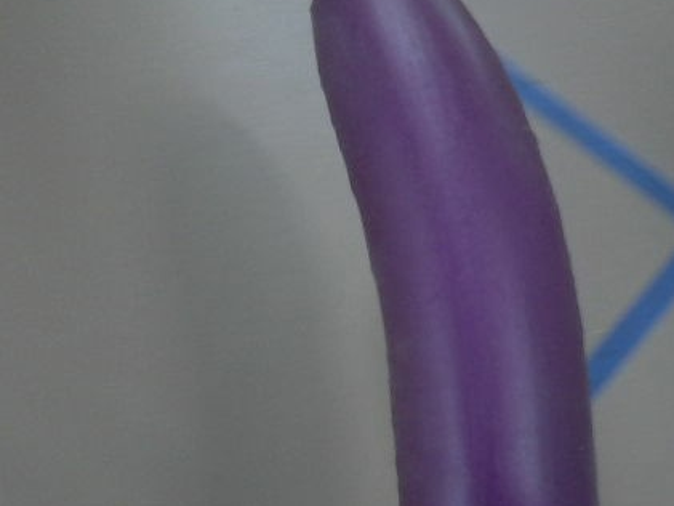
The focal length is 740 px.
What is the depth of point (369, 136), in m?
0.124
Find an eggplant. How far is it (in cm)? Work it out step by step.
Position in the image: (436, 136)
Edges: (385, 323), (575, 293)
Size in pixels = √((575 - 385)² + (323 - 293)²) = 192 px
True size ≈ 3.2 cm
Distance from the camera = focal length · true size / size in pixels = 740 · 3.2 / 192 = 12.3 cm
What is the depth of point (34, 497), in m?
0.230
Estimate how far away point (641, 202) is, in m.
0.255
